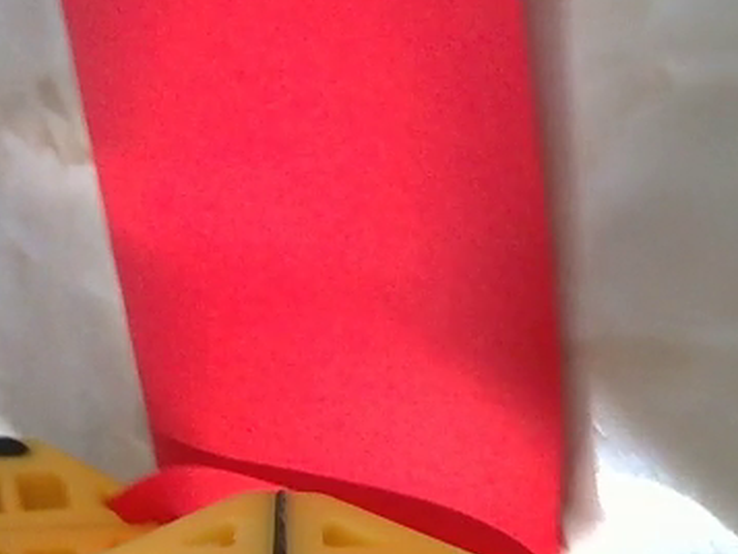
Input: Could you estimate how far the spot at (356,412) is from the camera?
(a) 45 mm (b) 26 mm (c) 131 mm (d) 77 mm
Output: c
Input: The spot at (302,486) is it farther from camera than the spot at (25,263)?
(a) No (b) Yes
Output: a
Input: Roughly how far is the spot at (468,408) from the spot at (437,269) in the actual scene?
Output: 20 mm
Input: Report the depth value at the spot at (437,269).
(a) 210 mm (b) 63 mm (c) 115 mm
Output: c
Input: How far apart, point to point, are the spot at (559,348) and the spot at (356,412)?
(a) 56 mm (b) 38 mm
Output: b
